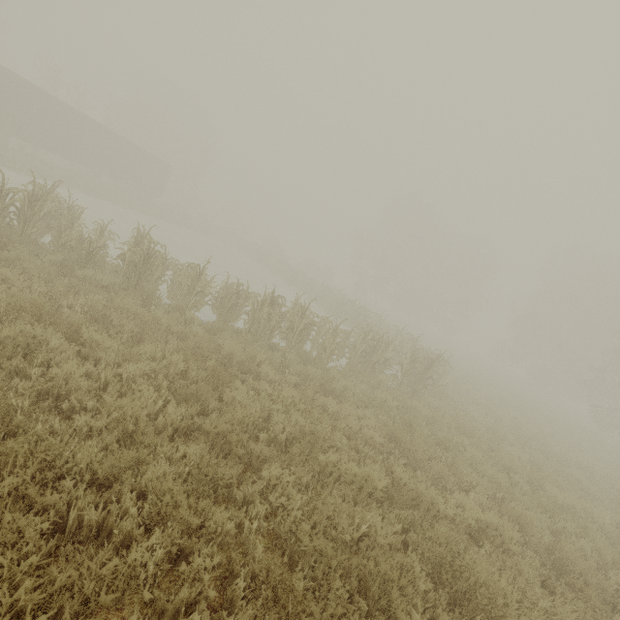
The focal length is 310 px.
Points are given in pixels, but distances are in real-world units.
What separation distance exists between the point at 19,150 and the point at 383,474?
29903 mm

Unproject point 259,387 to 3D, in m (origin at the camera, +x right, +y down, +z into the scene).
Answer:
(-1.08, 1.64, 6.61)

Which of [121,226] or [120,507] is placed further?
[121,226]

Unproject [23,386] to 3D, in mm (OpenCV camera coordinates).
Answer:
(-3627, 964, 3928)

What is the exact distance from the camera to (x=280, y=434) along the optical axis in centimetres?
521

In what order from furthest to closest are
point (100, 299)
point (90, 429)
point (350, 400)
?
1. point (350, 400)
2. point (100, 299)
3. point (90, 429)

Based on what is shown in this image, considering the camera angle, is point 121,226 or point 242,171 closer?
point 121,226

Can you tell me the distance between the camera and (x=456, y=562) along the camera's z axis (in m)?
3.95

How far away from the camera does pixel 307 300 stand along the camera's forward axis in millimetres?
25547

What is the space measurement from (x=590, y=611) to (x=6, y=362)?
335 inches

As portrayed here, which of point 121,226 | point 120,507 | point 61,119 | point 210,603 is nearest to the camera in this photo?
point 210,603

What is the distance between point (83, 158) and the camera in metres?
25.7

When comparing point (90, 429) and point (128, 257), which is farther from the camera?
point (128, 257)

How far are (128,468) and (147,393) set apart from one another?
1.27m

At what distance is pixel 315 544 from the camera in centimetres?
336

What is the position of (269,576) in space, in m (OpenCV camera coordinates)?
(-0.38, 2.54, 2.95)

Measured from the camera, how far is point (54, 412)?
3.91 m

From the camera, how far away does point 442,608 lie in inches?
143
